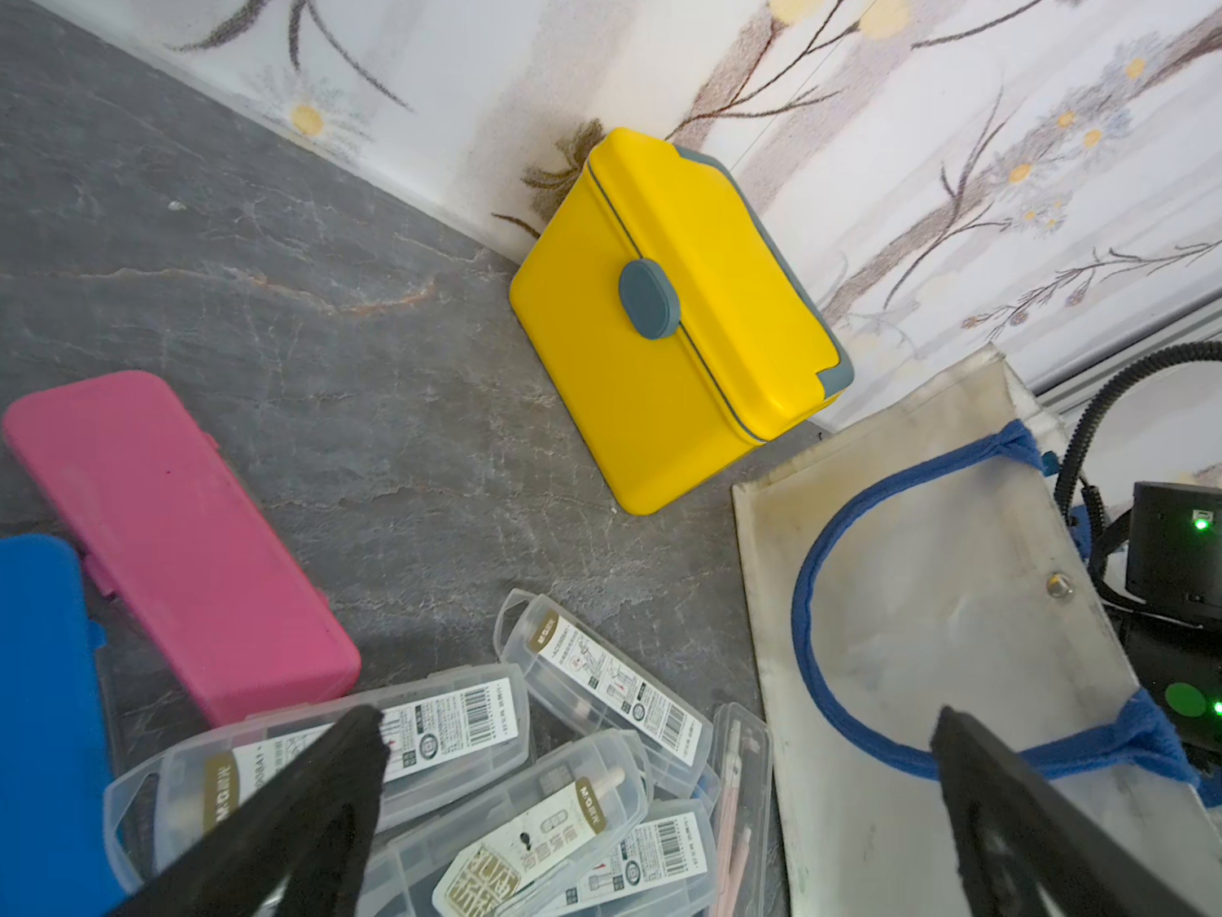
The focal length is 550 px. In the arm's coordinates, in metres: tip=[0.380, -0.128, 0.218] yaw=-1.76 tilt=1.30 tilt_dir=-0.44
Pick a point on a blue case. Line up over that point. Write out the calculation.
Blue case: pixel (30, 725)
Going straight down, the gripper lands at: (313, 850)
Offset right in the picture ≈ -0.096 m
Offset up in the picture ≈ 0.022 m
Picture right, in the arm's axes = (cos(yaw), sin(yaw)) = (cos(-1.76), sin(-1.76)) = (-0.188, -0.982)
Picture up, in the arm's axes = (-sin(yaw), cos(yaw)) = (0.982, -0.188)
Move = offset right * picture right + offset up * picture up = -0.096 * (-0.188, -0.982) + 0.022 * (0.982, -0.188) = (0.040, 0.090) m
Target = tip + move = (0.380, -0.128) + (0.040, 0.090) = (0.420, -0.038) m
Length of the move = sqrt(0.040^2 + 0.090^2) = 0.098 m
Already lined up (within 0.02 m)? 0.098 >= 0.02, so no
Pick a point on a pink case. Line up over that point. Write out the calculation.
Pink case: pixel (111, 446)
Going straight down, the gripper lands at: (313, 850)
Offset right in the picture ≈ -0.123 m
Offset up in the picture ≈ 0.110 m
Picture right, in the arm's axes = (cos(yaw), sin(yaw)) = (cos(-1.76), sin(-1.76)) = (-0.188, -0.982)
Picture up, in the arm's axes = (-sin(yaw), cos(yaw)) = (0.982, -0.188)
Move = offset right * picture right + offset up * picture up = -0.123 * (-0.188, -0.982) + 0.110 * (0.982, -0.188) = (0.131, 0.100) m
Target = tip + move = (0.380, -0.128) + (0.131, 0.100) = (0.511, -0.028) m
Length of the move = sqrt(0.131^2 + 0.100^2) = 0.165 m
Already lined up (within 0.02 m)? 0.165 >= 0.02, so no
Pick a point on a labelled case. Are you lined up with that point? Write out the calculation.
Labelled case: pixel (589, 684)
Going straight down, the gripper lands at: (313, 850)
Offset right in the picture ≈ 0.098 m
Offset up in the picture ≈ 0.069 m
Picture right, in the arm's axes = (cos(yaw), sin(yaw)) = (cos(-1.76), sin(-1.76)) = (-0.188, -0.982)
Picture up, in the arm's axes = (-sin(yaw), cos(yaw)) = (0.982, -0.188)
Move = offset right * picture right + offset up * picture up = 0.098 * (-0.188, -0.982) + 0.069 * (0.982, -0.188) = (0.049, -0.109) m
Target = tip + move = (0.380, -0.128) + (0.049, -0.109) = (0.429, -0.237) m
Length of the move = sqrt(0.049^2 + (-0.109)^2) = 0.120 m
Lined up (within 0.02 m)? 0.120 >= 0.02, so no
